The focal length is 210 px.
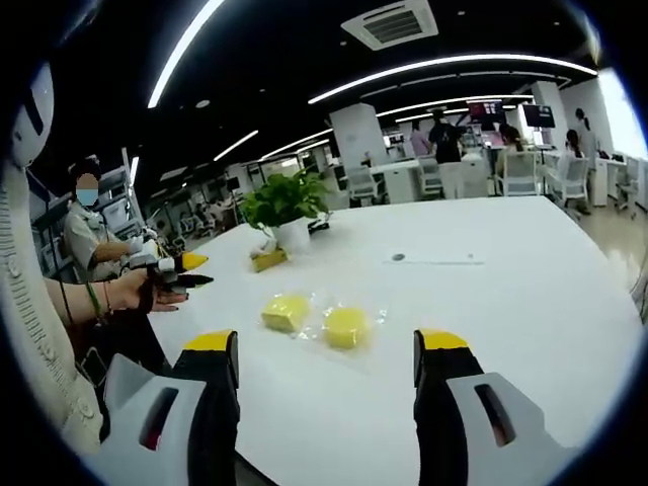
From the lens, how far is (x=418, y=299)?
1.336ft

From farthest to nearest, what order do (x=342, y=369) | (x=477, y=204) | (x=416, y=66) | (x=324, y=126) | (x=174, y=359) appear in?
(x=324, y=126) > (x=416, y=66) > (x=477, y=204) > (x=174, y=359) > (x=342, y=369)

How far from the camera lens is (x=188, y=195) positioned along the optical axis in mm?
4840

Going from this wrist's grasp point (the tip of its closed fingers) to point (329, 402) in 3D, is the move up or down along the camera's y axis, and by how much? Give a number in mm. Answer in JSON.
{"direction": "down", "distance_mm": 185}

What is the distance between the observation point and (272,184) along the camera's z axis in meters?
0.759

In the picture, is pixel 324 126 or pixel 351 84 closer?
pixel 351 84

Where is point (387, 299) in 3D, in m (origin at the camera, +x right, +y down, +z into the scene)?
(0.136, 0.131, 0.443)

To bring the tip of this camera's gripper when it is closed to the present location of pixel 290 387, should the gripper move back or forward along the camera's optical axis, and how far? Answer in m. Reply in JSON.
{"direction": "forward", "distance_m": 0.160}

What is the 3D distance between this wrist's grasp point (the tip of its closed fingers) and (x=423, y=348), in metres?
0.058

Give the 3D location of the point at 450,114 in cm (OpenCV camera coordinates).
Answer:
(339.9, -339.0, 438.4)

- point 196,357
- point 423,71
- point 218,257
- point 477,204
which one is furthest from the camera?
point 423,71

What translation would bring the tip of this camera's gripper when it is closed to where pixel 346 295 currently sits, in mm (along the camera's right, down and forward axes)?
(40, 79, 372)

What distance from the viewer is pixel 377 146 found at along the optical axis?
5007mm

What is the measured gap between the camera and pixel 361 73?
120.28 inches

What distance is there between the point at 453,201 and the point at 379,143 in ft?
15.540

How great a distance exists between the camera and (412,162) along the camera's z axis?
3.183 meters

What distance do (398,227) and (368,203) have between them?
288.8 cm

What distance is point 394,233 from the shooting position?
0.765 metres

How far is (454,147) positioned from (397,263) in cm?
250.4

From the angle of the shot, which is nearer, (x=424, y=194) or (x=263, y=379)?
(x=263, y=379)

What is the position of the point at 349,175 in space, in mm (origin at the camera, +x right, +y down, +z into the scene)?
(431, -1119, 3642)

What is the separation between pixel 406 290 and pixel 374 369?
0.696 ft

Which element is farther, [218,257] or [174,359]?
[218,257]

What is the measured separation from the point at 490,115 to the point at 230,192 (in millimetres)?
6013

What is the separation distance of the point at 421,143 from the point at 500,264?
470.9 centimetres

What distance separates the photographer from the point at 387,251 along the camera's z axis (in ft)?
2.125

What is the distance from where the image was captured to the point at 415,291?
17.07 inches
